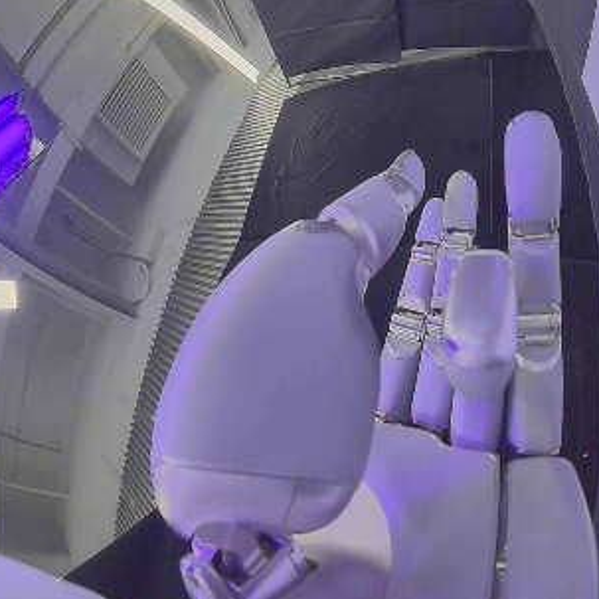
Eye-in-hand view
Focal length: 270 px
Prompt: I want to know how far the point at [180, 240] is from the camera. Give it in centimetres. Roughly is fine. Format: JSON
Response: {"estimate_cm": 154}

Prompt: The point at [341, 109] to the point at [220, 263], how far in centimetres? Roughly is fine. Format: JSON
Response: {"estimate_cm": 84}

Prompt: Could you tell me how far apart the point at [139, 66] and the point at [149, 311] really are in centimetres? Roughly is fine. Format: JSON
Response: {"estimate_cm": 145}

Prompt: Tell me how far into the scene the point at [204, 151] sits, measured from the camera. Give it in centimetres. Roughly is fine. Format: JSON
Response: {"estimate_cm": 177}

